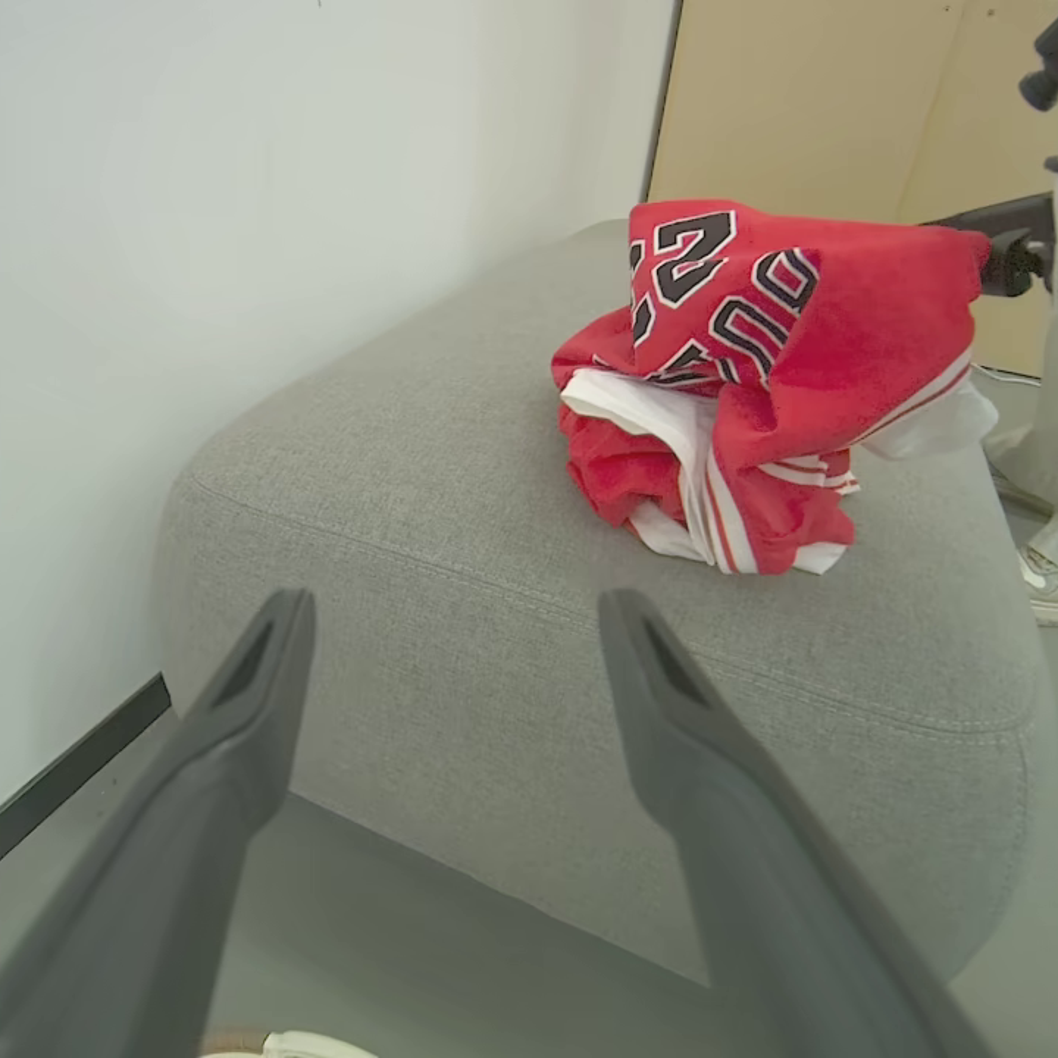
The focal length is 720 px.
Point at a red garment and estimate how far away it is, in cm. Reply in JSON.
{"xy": [795, 318], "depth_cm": 30.6}
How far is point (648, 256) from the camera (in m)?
0.356
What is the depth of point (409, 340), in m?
0.592
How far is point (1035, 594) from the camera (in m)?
0.871
